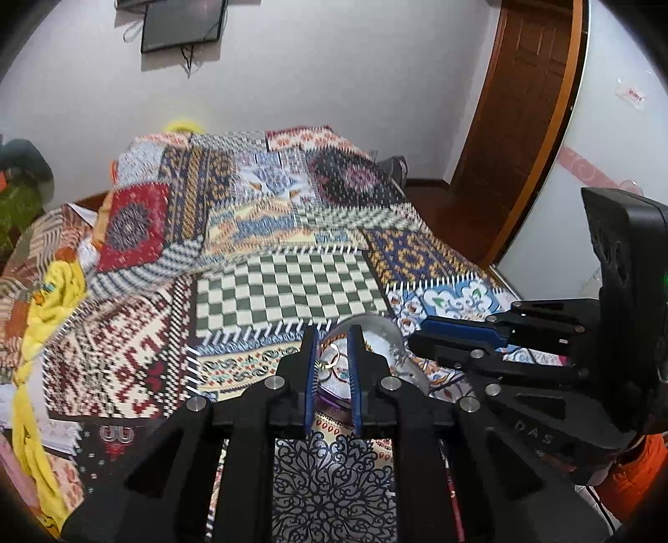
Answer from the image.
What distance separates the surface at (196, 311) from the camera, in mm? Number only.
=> 230
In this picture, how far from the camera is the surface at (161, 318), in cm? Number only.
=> 21.3
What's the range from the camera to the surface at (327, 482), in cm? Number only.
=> 13.6
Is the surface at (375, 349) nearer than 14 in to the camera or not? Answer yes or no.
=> Yes.
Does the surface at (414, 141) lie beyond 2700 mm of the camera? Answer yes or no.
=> No.
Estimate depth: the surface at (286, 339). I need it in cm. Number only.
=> 22.3
